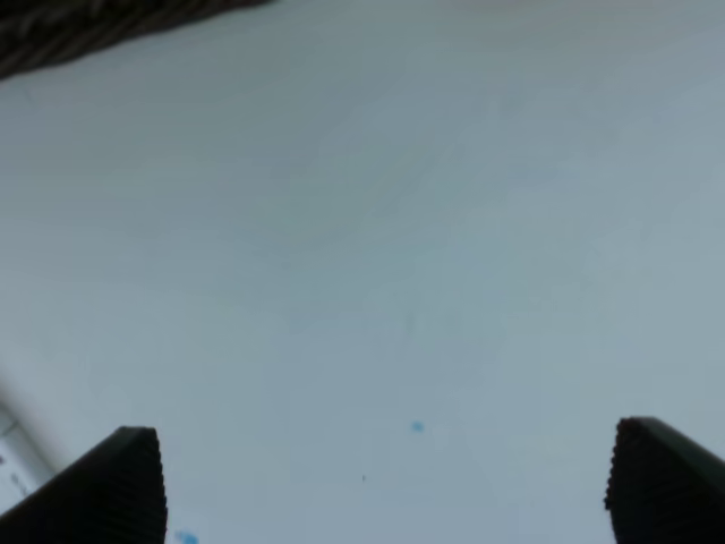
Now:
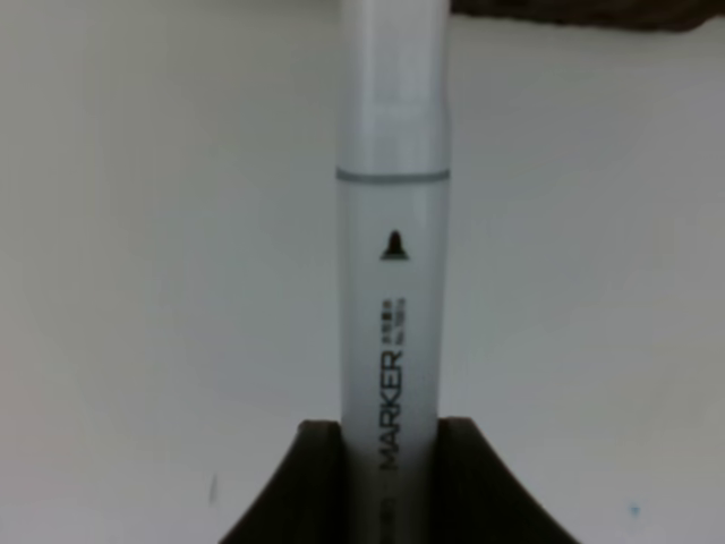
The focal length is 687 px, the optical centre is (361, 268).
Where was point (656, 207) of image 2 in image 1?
[347, 180]
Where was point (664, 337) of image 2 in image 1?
[397, 300]
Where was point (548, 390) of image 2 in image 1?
[298, 385]
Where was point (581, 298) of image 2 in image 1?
[301, 293]
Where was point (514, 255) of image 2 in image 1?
[219, 276]
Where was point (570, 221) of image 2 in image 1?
[262, 225]
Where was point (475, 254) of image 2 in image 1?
[180, 288]
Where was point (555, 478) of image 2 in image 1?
[331, 457]
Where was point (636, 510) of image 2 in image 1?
[419, 460]
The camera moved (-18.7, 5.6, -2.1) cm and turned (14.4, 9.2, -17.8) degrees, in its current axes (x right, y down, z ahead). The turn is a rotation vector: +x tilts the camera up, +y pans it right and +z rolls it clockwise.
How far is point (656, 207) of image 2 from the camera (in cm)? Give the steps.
Match in image 1: (347, 180)
Lens distortion: small
Corrected for the turn = (347, 180) rotated by (-14.4, -9.2, 17.8) degrees = (238, 334)
Parallax in x = 238 − 656 = -418 px
Pixels from centre = 238 − 361 = -123 px
Depth = (focal length × move right − pixels from centre × move ahead) / parallax = (687 × (-18.7) − (-123) × (-2.1)) / (-418) = (-12846.9 − 258.3) / (-418) = -13105.2 / (-418) = 31.4 cm
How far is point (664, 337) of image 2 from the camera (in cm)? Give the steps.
Match in image 1: (397, 300)
Lens distortion: small
Corrected for the turn = (397, 300) rotated by (-14.4, -9.2, 17.8) degrees = (247, 470)
Parallax in x = 247 − 664 = -417 px
Pixels from centre = 247 − 361 = -114 px
Depth = (focal length × move right − pixels from centre × move ahead) / parallax = (687 × (-18.7) − (-114) × (-2.1)) / (-417) = (-12846.9 − 239.4) / (-417) = -13086.3 / (-417) = 31.4 cm
